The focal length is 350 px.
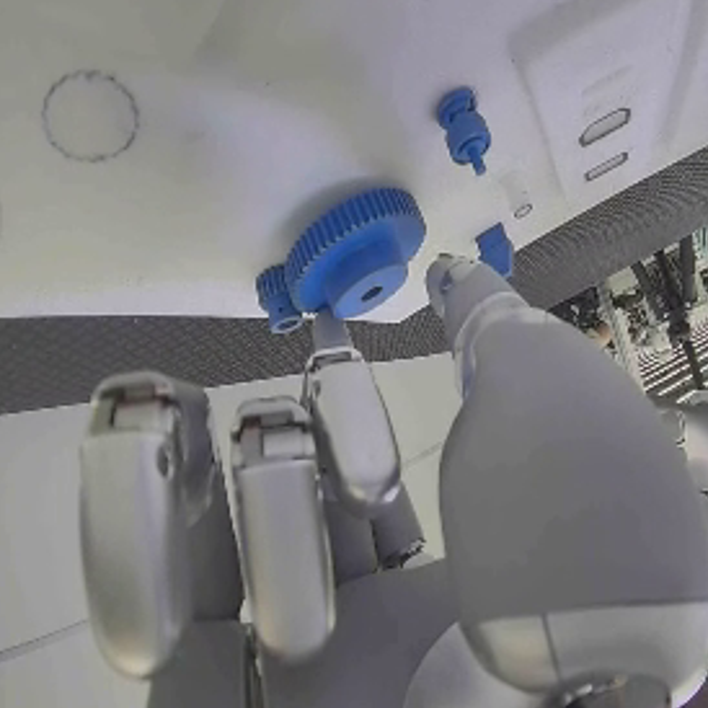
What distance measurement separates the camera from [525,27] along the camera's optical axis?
2.95 inches

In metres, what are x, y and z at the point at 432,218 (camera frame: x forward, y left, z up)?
(0.168, -0.038, 0.055)

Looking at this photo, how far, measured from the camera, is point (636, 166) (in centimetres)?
14.8

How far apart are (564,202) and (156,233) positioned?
0.214 m

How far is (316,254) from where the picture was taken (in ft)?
0.431

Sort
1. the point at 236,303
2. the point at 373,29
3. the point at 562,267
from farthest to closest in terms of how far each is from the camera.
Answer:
1. the point at 562,267
2. the point at 236,303
3. the point at 373,29

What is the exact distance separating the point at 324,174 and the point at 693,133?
0.678ft

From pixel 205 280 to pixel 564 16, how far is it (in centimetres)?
15.6

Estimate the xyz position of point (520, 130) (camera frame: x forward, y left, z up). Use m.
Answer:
(0.117, -0.062, 0.072)

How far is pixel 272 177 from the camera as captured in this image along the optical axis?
111 mm

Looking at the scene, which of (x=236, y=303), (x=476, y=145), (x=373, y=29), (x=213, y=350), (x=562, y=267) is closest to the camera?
(x=373, y=29)

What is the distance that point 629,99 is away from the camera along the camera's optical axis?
0.096m

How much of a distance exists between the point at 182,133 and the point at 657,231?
0.481 m

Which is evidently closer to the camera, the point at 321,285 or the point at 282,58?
the point at 282,58

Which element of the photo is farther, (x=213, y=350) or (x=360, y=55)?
(x=213, y=350)

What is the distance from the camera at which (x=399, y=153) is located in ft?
0.388

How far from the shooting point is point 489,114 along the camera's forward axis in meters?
0.107

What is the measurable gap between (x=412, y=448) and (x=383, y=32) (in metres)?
1.321

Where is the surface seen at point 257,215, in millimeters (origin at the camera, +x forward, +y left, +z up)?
(126, 37, 40)

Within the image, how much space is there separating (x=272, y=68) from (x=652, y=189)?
0.937 ft

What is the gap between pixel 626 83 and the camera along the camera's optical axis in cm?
8.9

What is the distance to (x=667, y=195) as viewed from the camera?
21.7 cm

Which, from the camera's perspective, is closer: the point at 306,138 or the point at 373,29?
the point at 373,29
